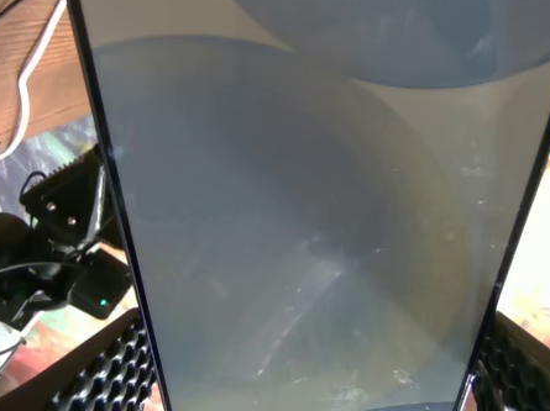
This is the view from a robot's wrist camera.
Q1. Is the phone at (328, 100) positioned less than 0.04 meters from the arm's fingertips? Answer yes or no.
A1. no

